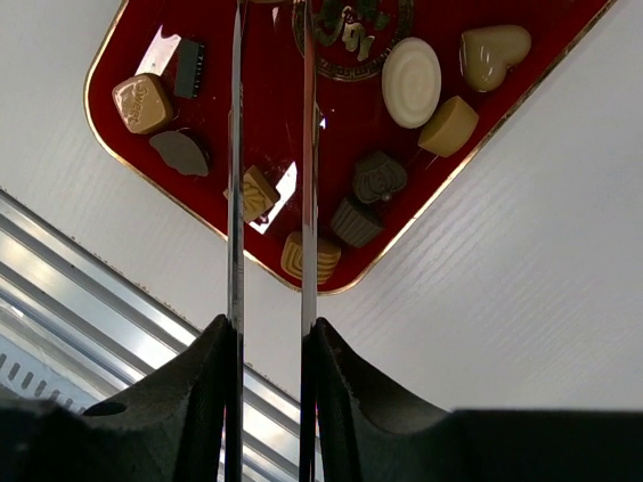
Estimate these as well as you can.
If someone meant to list the tan chocolate at (139, 97) and the tan square at (330, 253) from right to left but mistakenly went left to right, which would they name first, the tan chocolate at (139, 97) or the tan square at (330, 253)?
The tan chocolate.
If the cream heart at (491, 50) were shoved sideways into the tan square at (330, 253), which side of the cream heart at (491, 50) would take the hit, left or right, as the camera sees it?
Left.
Which answer, right or left, is the mistaken side of the gripper where the tan chocolate at (139, 97) sits in the camera view?
Right.
